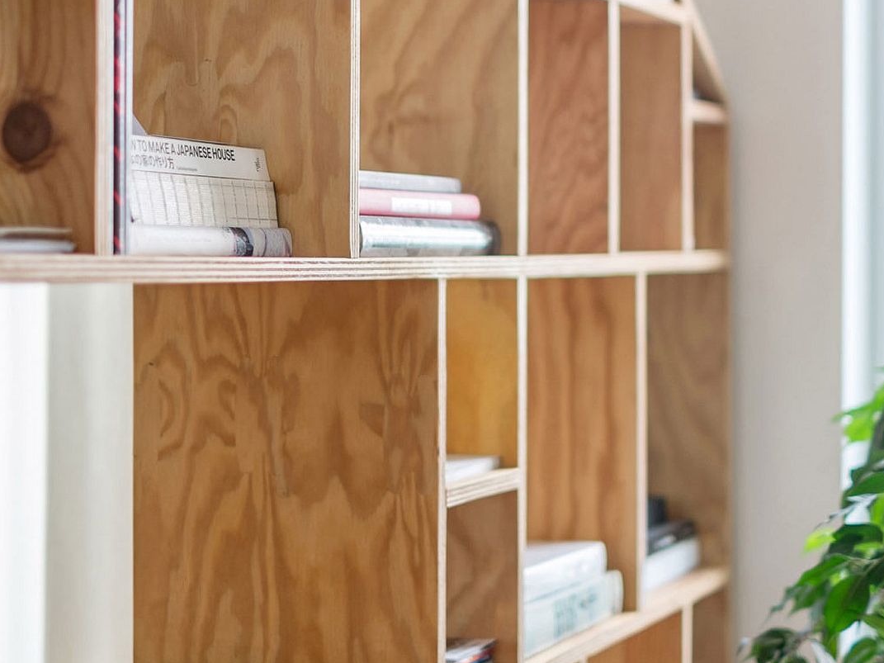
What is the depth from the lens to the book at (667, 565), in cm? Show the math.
Opposite edges: (642, 577), (700, 551)
Real span across the line of sight ≈ 8.2 cm
Apparent span = √((700 − 642)² + (577 − 551)²) = 64 px
Focal length ≈ 1600 px
Distance = focal length × real span ÷ apparent span = 1600 × 8.2 ÷ 64 = 205.0 cm
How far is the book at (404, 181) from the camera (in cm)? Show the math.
Opposite edges: (358, 179), (461, 186)
Real span across the line of sight ≈ 9.2 cm
Apparent span = √((461 − 358)² + (186 − 179)²) = 103 px
Distance = focal length × real span ÷ apparent span = 1600 × 9.2 ÷ 103 = 142.9 cm
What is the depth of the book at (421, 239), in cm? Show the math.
Opposite edges: (359, 236), (499, 236)
Real span across the line of sight ≈ 12.3 cm
Apparent span = 499 − 359 = 140 px
Distance = focal length × real span ÷ apparent span = 1600 × 12.3 ÷ 140 = 140.6 cm
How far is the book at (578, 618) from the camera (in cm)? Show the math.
Opposite edges: (523, 632), (623, 584)
Real span across the line of sight ≈ 12.0 cm
Apparent span = √((623 − 523)² + (632 − 584)²) = 111 px
Distance = focal length × real span ÷ apparent span = 1600 × 12.0 ÷ 111 = 173.0 cm
